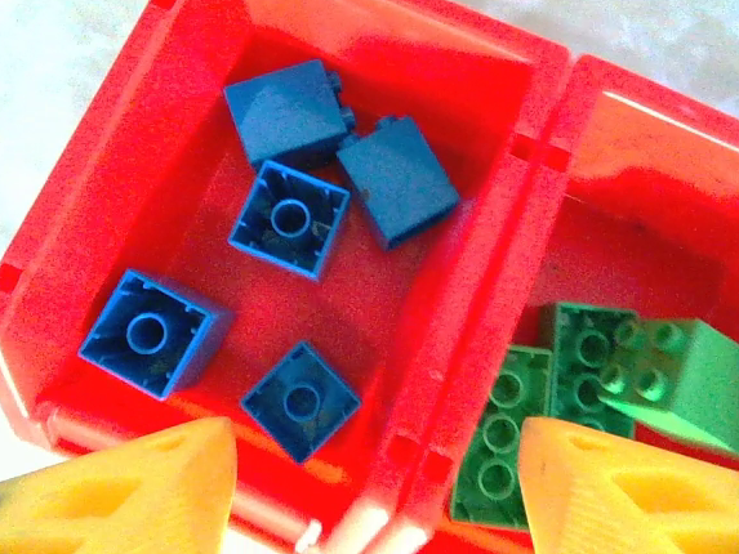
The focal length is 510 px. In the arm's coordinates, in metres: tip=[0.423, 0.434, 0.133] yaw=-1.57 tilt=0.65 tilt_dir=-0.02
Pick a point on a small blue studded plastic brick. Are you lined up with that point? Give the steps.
Small blue studded plastic brick: at (302, 401)
Spot straight below the gripper: (374, 413)
Gap right in the image ≈ -0.026 m
Gap up in the image ≈ -0.001 m
Image right, in the arm's axes = (cos(yaw), sin(yaw)) = (cos(-1.57), sin(-1.57)) = (0.001, -1.000)
Image up, in the arm's axes = (-sin(yaw), cos(yaw)) = (1.000, 0.001)
Move = gap right · image right + gap up · image up = -0.026 · (0.001, -1.000) + (-0.001) · (1.000, 0.001) = (-0.001, 0.026) m
Target = tip + move = (0.423, 0.434) + (-0.001, 0.026) = (0.422, 0.460) m
Length of the move = √((-0.001)² + 0.026²) = 0.026 m
Lined up (within 0.02 m)? 0.026 ≥ 0.02, so no
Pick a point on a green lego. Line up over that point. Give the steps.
Green lego: at (677, 375)
Spot straight below the gripper: (374, 413)
Gap right in the image ≈ 0.092 m
Gap up in the image ≈ 0.009 m
Image right, in the arm's axes = (cos(yaw), sin(yaw)) = (cos(-1.57), sin(-1.57)) = (0.001, -1.000)
Image up, in the arm's axes = (-sin(yaw), cos(yaw)) = (1.000, 0.001)
Move = gap right · image right + gap up · image up = 0.092 · (0.001, -1.000) + 0.009 · (1.000, 0.001) = (0.009, -0.092) m
Target = tip + move = (0.423, 0.434) + (0.009, -0.092) = (0.432, 0.342) m
Length of the move = √(0.009² + (-0.092)²) = 0.092 m
Lined up to begin with (within 0.02 m)? 0.092 ≥ 0.02, so no
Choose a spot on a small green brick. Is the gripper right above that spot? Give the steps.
Small green brick: at (579, 330)
Spot straight below the gripper: (374, 413)
Gap right in the image ≈ 0.079 m
Gap up in the image ≈ 0.025 m
Image right, in the arm's axes = (cos(yaw), sin(yaw)) = (cos(-1.57), sin(-1.57)) = (0.001, -1.000)
Image up, in the arm's axes = (-sin(yaw), cos(yaw)) = (1.000, 0.001)
Move = gap right · image right + gap up · image up = 0.079 · (0.001, -1.000) + 0.025 · (1.000, 0.001) = (0.025, -0.079) m
Target = tip + move = (0.423, 0.434) + (0.025, -0.079) = (0.448, 0.355) m
Length of the move = √(0.025² + (-0.079)²) = 0.083 m
Lined up (within 0.02 m)? 0.083 ≥ 0.02, so no
